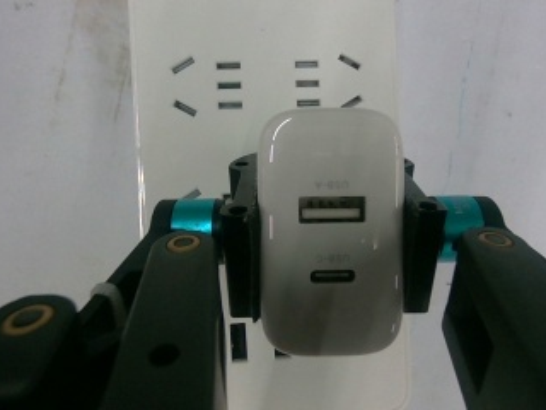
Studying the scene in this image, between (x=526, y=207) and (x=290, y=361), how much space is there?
0.119m

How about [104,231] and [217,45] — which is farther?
[104,231]

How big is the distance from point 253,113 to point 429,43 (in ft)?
0.285

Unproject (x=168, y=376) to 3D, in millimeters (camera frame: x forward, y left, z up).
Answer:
(47, 13, -22)

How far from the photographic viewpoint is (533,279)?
0.062 meters

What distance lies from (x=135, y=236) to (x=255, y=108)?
0.071 metres

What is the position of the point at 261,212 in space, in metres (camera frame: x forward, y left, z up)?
(0.089, 0.003, -0.002)

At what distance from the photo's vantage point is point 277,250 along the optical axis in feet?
0.291

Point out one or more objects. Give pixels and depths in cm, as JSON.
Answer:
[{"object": "white charger", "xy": [330, 231], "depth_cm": 8.7}]

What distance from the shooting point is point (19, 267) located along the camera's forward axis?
0.481 feet

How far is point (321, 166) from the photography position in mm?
87

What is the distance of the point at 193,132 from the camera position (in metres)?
0.119

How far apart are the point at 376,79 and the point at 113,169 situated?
10.4 centimetres

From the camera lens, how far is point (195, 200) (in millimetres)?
95

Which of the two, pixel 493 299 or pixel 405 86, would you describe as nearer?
pixel 493 299

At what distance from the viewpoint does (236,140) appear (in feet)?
0.393

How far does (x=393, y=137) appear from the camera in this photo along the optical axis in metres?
0.087

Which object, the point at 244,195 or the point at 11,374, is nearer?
the point at 11,374
